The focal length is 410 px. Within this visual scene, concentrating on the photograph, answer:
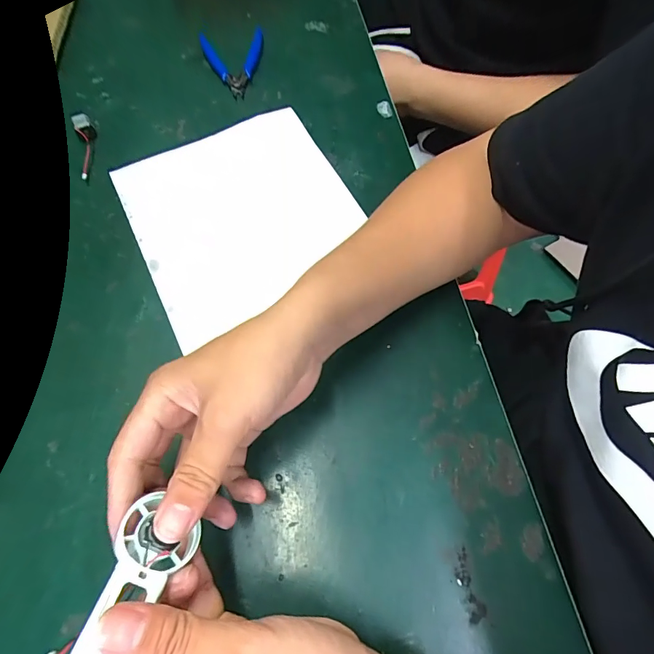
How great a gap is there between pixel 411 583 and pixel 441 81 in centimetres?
53.2

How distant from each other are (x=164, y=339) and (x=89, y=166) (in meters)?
0.220

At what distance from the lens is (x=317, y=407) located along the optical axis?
1.051ft

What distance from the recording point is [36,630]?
0.874 ft

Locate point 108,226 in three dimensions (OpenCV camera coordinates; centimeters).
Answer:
(-21.3, -9.8, 39.9)

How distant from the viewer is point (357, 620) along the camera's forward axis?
0.880 ft

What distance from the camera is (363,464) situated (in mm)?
310

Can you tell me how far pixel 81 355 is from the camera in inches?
13.57

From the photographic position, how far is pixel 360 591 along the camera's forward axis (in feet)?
0.901

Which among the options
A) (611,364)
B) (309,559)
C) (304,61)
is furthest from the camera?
(304,61)

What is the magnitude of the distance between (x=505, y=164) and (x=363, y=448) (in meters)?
0.240

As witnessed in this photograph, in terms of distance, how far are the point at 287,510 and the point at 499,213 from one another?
28.3 centimetres

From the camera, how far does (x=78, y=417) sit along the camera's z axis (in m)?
0.322

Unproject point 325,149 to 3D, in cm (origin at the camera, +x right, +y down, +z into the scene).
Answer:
(-0.1, -19.3, 44.4)

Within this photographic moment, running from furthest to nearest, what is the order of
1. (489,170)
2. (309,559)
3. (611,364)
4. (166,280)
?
(166,280) > (489,170) > (309,559) > (611,364)

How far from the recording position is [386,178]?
42.6 cm

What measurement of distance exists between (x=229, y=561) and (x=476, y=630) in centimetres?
16.9

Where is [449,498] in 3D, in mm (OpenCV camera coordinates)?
(90, 126, 299)

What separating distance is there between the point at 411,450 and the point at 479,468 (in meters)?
0.051

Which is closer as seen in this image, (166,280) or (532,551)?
(532,551)

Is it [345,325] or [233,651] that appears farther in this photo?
[345,325]

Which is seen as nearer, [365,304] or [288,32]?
[365,304]

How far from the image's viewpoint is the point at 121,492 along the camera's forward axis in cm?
22.0
